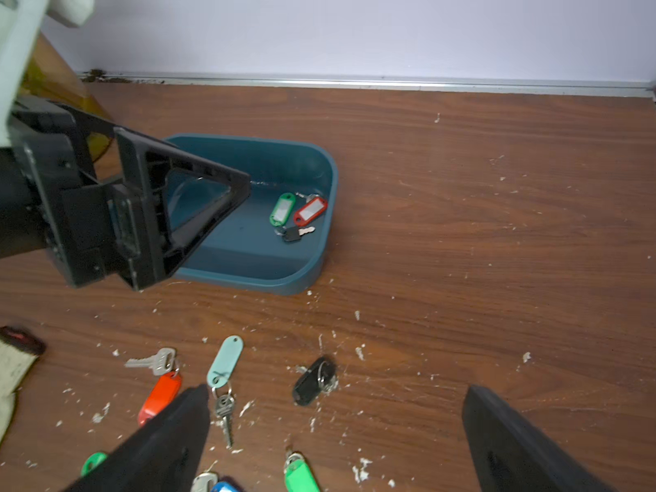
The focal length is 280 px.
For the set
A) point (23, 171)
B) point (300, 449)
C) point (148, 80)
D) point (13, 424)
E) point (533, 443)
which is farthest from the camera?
point (148, 80)

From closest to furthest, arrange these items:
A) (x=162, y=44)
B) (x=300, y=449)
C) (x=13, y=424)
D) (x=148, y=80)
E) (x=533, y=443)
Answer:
(x=533, y=443) < (x=300, y=449) < (x=13, y=424) < (x=162, y=44) < (x=148, y=80)

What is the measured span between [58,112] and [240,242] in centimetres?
23.1

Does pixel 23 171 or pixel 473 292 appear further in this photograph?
pixel 473 292

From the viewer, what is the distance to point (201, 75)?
518mm

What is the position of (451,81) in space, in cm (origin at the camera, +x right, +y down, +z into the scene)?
(20.2, -25.3, 46.0)

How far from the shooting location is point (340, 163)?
1.366ft

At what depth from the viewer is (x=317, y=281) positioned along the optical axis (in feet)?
1.079

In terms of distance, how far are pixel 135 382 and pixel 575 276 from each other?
19.51 inches

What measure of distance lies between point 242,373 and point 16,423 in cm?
24.0

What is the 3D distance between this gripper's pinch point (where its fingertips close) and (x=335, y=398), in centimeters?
19.9

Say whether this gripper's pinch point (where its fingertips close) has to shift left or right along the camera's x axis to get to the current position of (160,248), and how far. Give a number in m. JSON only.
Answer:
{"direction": "left", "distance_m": 0.091}

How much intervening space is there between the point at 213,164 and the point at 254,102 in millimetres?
387

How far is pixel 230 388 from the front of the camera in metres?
0.277

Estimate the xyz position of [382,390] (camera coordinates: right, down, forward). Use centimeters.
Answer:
(5.3, 13.3, 27.3)

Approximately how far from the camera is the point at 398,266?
334 mm

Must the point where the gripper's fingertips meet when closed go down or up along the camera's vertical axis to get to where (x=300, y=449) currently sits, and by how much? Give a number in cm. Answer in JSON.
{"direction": "down", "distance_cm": 12.5}

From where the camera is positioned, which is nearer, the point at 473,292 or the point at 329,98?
the point at 473,292

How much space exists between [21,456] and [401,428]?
0.374 metres

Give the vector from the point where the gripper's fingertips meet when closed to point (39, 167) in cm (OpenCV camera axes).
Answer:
(-12.1, -8.2, 2.0)

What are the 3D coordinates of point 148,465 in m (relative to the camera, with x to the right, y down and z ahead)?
(-0.044, 0.050, 0.066)

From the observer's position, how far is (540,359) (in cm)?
27.9

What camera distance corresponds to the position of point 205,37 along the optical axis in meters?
0.460

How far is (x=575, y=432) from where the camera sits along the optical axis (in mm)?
251

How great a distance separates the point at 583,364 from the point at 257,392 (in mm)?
323

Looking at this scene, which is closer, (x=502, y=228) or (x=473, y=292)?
(x=473, y=292)

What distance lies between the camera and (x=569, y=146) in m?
0.405
